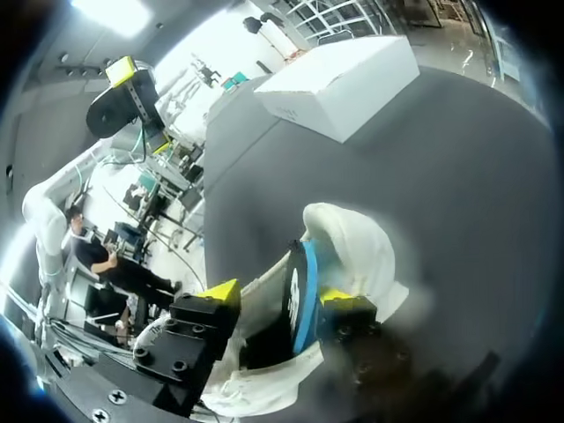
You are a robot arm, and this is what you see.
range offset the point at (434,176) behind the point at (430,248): 2.3 centimetres.
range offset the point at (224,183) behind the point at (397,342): 39.2 centimetres.
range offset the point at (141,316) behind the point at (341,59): 108.9 centimetres.
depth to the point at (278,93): 33.7 centimetres.
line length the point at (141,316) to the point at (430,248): 221.9 centimetres.
